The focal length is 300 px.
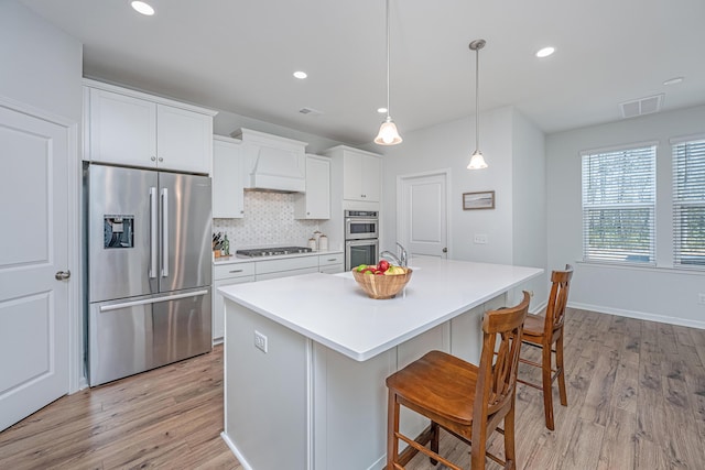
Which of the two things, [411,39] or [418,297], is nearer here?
[418,297]

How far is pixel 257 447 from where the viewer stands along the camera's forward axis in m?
1.53

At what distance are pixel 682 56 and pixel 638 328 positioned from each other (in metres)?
2.97

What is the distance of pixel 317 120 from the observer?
408 centimetres

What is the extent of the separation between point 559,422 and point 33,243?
146 inches

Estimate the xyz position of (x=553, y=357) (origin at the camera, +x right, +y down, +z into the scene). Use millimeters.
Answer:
(1951, 1186, 2918)

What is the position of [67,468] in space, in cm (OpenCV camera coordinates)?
(-151, 124, 160)

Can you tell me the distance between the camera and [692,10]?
1954 millimetres

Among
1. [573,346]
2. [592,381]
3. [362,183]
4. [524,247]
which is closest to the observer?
[592,381]

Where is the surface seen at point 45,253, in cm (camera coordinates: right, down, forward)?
(-215, 13, 211)

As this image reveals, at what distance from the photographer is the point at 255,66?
8.71ft

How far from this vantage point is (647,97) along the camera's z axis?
10.8ft

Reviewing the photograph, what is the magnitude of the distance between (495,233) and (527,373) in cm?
165

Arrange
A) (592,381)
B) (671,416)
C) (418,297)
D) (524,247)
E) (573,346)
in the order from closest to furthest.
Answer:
(418,297) → (671,416) → (592,381) → (573,346) → (524,247)

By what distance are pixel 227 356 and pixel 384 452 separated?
40.6 inches

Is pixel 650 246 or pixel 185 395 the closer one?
pixel 185 395

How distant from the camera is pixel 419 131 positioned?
4.42 m

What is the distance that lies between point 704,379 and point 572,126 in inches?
131

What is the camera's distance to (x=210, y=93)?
318 centimetres

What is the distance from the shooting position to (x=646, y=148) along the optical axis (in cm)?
393

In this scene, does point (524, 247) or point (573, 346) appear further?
point (524, 247)

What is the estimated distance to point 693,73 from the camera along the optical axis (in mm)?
2781

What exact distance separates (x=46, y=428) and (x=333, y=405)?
201cm
